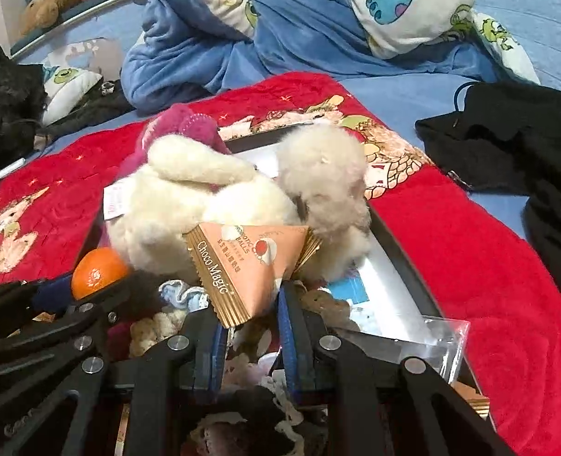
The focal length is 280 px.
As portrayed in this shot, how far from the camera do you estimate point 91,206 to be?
0.319 m

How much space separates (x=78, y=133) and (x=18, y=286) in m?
0.881

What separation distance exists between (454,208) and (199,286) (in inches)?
7.82

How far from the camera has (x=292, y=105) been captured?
45.3 centimetres

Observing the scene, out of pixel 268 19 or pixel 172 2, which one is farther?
pixel 268 19

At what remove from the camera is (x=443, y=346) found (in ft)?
0.320

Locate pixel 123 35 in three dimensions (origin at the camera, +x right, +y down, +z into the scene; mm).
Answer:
(-648, -818, 854)

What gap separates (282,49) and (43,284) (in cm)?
71.0

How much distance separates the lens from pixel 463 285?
0.486ft

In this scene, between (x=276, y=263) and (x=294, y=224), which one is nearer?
(x=276, y=263)

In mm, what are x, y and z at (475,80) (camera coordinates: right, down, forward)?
(522, -371, 535)

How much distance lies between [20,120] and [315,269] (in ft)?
3.613

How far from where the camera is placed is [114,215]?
115mm

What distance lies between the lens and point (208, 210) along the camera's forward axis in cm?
13.1

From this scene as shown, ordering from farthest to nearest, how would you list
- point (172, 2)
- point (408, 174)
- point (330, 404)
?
point (172, 2), point (408, 174), point (330, 404)

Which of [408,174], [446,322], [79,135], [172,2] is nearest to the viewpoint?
[446,322]

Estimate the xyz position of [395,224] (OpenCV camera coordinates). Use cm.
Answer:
(8.7, -0.2, 20.2)

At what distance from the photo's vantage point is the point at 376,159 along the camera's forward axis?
271mm

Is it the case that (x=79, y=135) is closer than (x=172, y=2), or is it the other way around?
(x=172, y=2)

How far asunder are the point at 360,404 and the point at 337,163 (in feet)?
0.377

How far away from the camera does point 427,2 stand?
1.444 ft

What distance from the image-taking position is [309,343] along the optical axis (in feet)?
0.268

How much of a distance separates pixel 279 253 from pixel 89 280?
0.096m
